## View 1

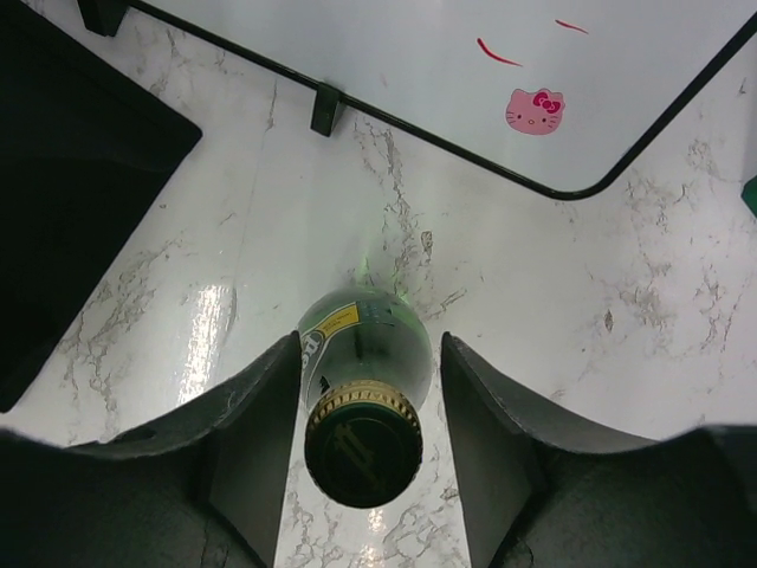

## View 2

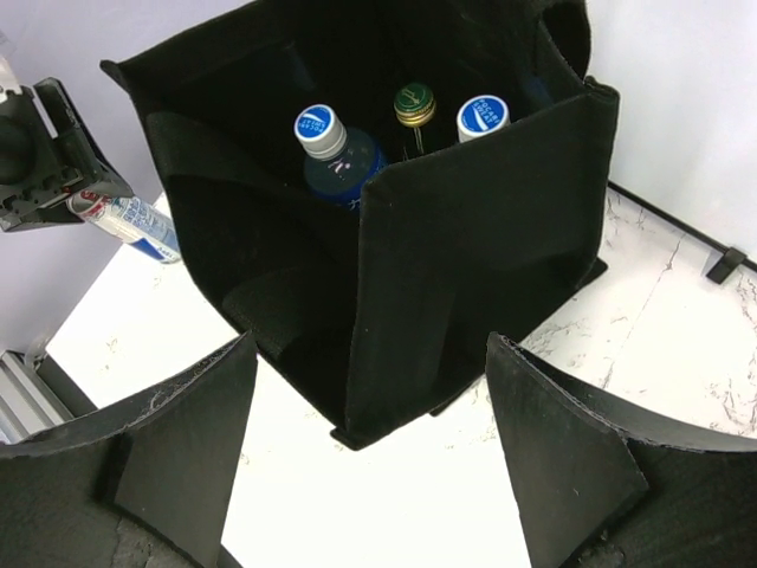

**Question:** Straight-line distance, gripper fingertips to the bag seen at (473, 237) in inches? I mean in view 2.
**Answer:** 4.7

